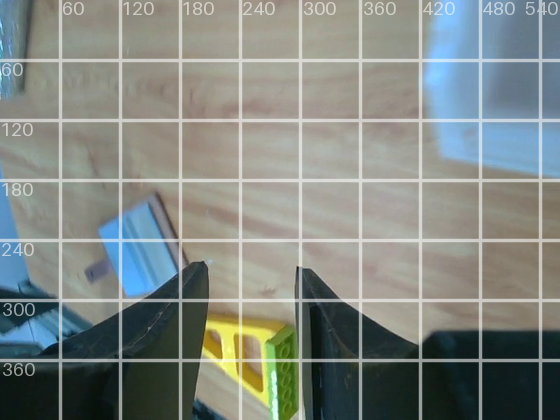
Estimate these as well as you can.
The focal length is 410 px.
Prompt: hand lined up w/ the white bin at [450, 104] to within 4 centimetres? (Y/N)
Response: N

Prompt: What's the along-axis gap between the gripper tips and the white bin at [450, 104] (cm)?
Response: Roughly 6.2 centimetres ahead of the tips.

